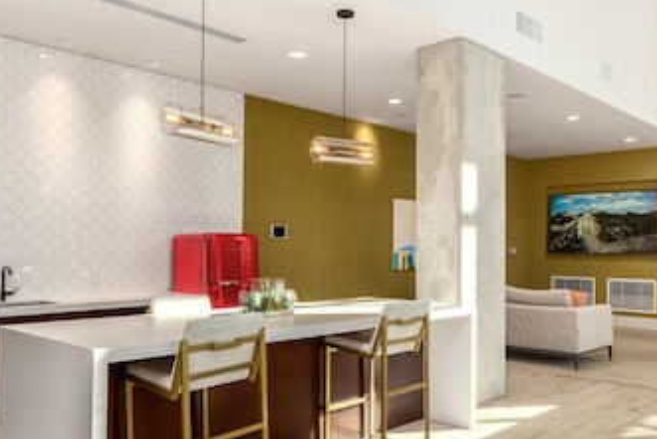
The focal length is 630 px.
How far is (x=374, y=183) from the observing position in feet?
30.2

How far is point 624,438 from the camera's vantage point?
4.41 meters

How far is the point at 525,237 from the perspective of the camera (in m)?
12.0

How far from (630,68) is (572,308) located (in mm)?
3206

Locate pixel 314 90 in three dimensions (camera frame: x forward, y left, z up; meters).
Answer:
(7.19, 0.14, 1.43)

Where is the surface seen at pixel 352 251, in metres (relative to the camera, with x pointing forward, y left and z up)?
(8.80, -0.35, -0.45)

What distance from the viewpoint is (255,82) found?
6.92m

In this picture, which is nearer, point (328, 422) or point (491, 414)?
point (328, 422)

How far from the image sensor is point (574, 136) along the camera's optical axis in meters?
9.50

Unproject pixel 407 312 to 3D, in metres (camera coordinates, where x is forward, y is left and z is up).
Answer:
(3.88, -0.50, -0.58)

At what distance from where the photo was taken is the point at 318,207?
8.32 m

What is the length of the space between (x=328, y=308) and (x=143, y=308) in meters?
2.15

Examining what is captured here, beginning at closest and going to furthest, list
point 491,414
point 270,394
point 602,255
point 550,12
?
point 270,394
point 491,414
point 550,12
point 602,255

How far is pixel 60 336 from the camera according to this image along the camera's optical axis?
117 inches

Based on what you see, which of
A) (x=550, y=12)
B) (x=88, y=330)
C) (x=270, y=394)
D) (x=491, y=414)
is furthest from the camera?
(x=550, y=12)

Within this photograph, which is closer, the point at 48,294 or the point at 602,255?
the point at 48,294

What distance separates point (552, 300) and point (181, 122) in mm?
4958

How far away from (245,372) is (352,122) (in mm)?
6198

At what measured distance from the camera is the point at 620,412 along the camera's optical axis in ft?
16.8

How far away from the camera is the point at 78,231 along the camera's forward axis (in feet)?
19.5

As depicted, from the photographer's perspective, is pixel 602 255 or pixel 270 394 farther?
pixel 602 255

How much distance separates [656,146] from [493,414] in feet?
23.1

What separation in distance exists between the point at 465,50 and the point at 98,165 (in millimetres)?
3513
